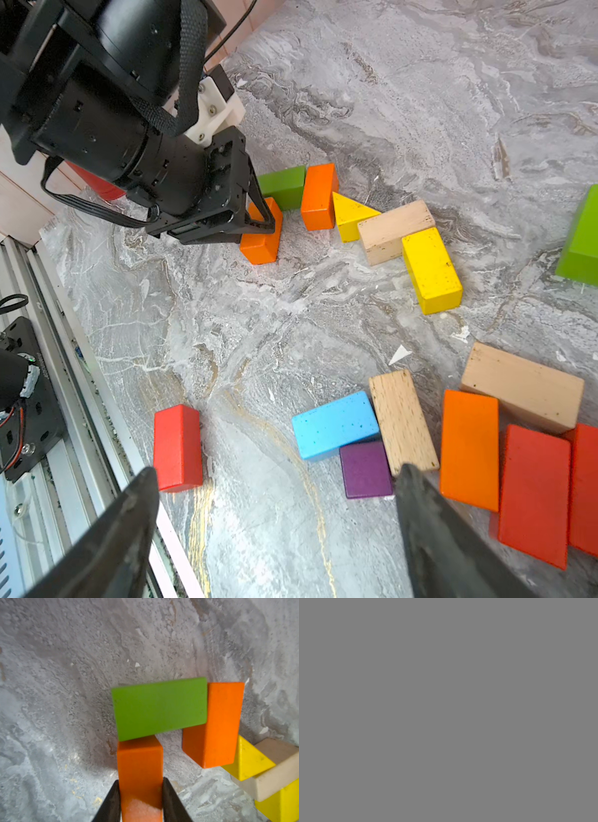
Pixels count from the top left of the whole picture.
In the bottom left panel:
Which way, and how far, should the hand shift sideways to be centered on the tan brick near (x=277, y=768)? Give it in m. 0.122m right
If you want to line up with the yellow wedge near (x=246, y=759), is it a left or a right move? Right
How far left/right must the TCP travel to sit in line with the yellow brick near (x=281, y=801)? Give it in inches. 5.6in right
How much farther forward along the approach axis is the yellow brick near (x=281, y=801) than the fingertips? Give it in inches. 0.5in
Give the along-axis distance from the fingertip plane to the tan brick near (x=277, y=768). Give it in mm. 17mm
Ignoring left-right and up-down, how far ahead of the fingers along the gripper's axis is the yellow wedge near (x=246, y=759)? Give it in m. 0.013m
